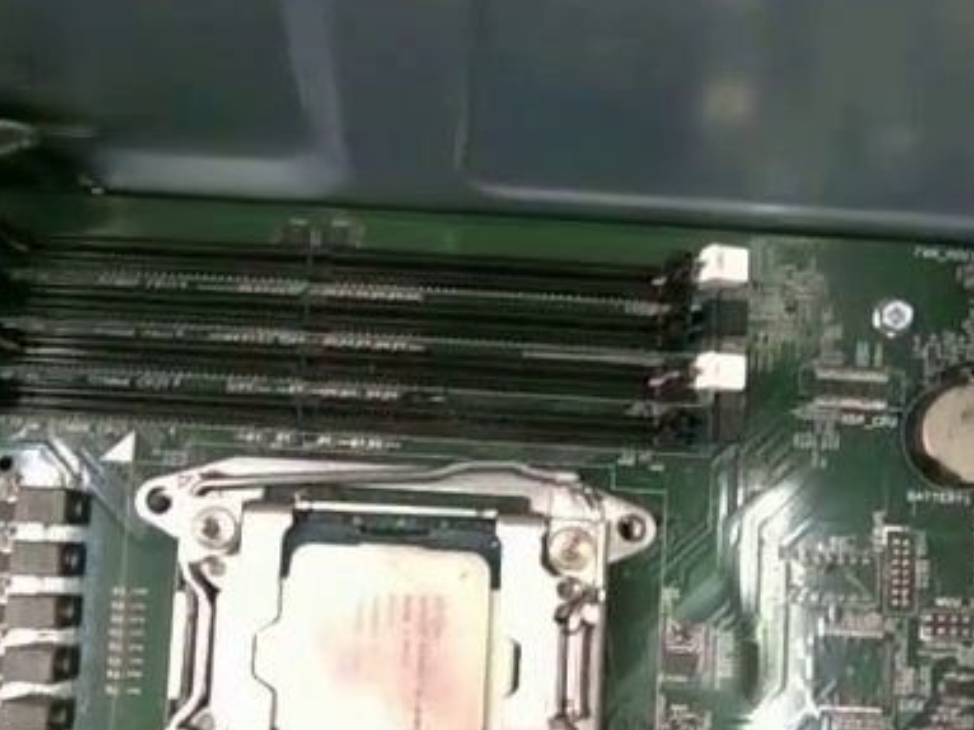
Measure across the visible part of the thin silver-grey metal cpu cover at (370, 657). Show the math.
Real size ≈ 8.3 cm
Opposite edges: (172, 648), (601, 668)
Size in the image = √((601 - 172)² + (668 - 648)²) = 429 px
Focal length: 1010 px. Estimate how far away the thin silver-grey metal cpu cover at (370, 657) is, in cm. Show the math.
Distance from the camera = focal length · real size / size in the image = 1010 · 8.3 / 429 = 19.5 cm
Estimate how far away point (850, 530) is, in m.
0.202
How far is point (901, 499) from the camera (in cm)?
20.3
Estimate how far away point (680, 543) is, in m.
0.202
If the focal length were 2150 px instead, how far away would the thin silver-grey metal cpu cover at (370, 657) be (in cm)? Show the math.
Distance from the camera = focal length · real size / size in the image = 2150 · 8.3 / 429 = 41.6 cm
